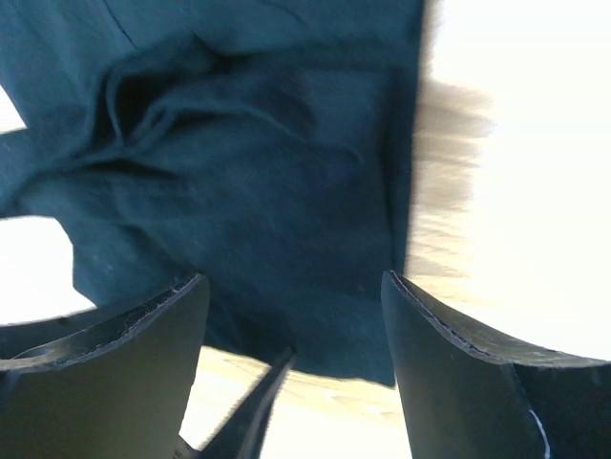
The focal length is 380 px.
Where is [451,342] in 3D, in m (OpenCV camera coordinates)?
(0.030, 0.023, 0.080)

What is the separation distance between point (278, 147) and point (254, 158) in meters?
0.01

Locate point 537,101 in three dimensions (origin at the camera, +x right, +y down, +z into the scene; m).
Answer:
(0.085, -0.048, 0.138)

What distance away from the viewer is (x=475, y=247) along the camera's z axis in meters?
0.18

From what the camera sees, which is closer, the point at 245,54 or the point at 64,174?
the point at 245,54

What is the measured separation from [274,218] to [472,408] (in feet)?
0.47

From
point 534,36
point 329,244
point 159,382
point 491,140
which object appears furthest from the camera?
point 329,244

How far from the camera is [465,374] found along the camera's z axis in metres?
0.07

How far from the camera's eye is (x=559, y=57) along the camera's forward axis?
129 mm

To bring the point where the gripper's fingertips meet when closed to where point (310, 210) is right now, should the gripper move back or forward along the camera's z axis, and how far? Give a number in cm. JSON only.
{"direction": "forward", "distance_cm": 3.9}

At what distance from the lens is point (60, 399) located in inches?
2.37

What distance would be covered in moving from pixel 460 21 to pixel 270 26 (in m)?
0.07

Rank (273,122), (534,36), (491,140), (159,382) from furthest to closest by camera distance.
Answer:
(273,122), (491,140), (534,36), (159,382)

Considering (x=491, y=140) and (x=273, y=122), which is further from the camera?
(x=273, y=122)

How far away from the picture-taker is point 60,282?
0.33 m

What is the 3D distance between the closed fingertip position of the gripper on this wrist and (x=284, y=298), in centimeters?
7.6

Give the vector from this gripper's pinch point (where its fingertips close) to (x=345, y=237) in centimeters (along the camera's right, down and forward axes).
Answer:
(2.4, -1.7, 4.3)

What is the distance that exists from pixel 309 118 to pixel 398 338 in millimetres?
99

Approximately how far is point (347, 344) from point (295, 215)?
86 millimetres

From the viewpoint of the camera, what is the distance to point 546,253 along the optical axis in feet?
0.55

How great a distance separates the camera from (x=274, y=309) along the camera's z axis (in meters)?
0.23

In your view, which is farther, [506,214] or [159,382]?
[506,214]

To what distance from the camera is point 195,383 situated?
33.8cm

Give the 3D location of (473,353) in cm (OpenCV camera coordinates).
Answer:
(3.2, 2.3, 7.1)

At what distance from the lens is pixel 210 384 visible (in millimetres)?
328

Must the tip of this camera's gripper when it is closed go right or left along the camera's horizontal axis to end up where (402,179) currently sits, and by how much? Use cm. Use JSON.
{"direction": "right", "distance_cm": 4.8}

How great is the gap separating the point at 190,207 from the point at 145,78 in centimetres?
6.6
